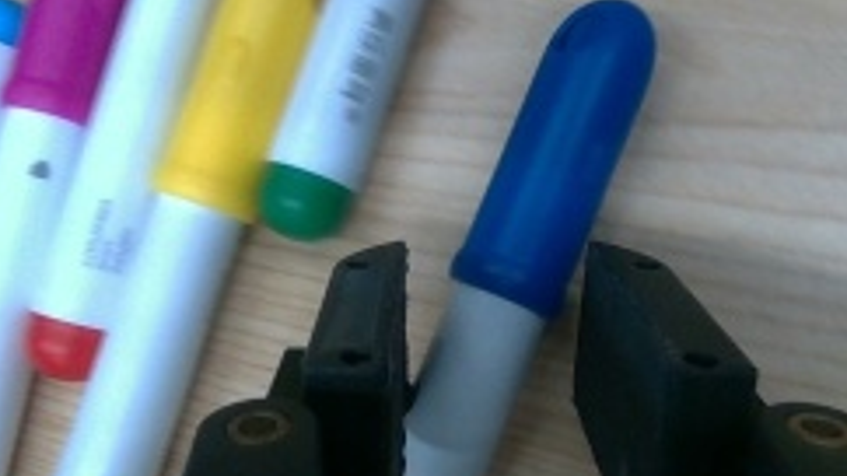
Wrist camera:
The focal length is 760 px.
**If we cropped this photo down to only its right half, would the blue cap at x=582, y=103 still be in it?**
Yes

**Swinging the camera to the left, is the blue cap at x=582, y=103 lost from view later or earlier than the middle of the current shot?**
Earlier

